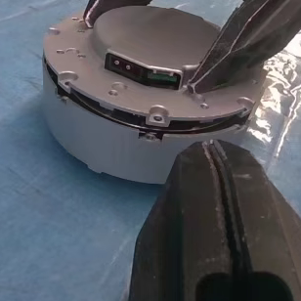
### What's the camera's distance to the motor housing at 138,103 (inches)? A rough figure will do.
Roughly 5 in.

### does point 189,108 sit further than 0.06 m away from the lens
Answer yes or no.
yes

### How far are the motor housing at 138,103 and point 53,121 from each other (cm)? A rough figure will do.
That's roughly 4 cm.

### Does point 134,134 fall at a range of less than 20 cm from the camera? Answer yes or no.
yes

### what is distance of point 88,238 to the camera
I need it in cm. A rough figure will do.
Estimated at 14 cm.

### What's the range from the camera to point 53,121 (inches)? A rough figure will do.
Estimated at 6 in.

